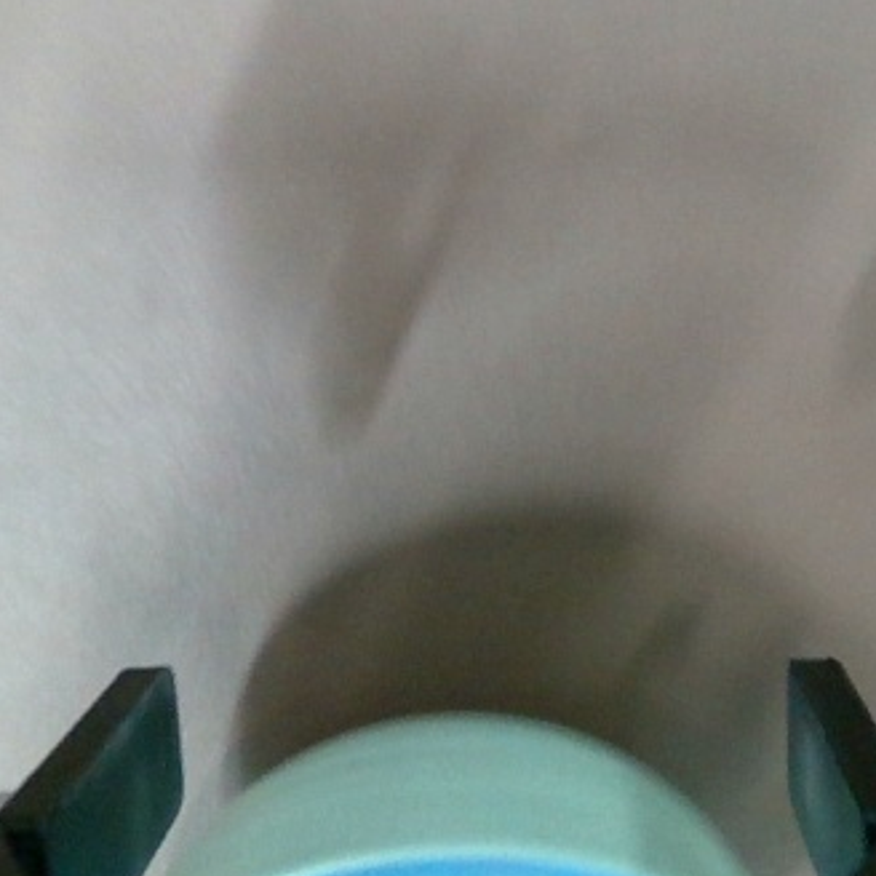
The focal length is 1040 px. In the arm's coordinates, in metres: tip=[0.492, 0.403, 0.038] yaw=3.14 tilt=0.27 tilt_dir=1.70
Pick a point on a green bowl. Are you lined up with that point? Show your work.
Green bowl: pixel (447, 797)
Where the gripper would land: (491, 530)
Offset right in the image ≈ -0.007 m
Offset up in the image ≈ -0.014 m
Image right, in the arm's axes = (cos(yaw), sin(yaw)) = (cos(3.14), sin(3.14)) = (-1.000, 0.002)
Image up, in the arm's axes = (-sin(yaw), cos(yaw)) = (-0.002, -1.000)
Move = offset right × image right + offset up × image up = -0.007 × (-1.000, 0.002) + (-0.014) × (-0.002, -1.000) = (0.007, 0.014) m
Goal = tip + move = (0.492, 0.403) + (0.007, 0.014) = (0.499, 0.417) m
Distance to move = √(0.007² + 0.014²) = 0.016 m
Lined up (within 0.02 m)? 0.016 < 0.02, so yes
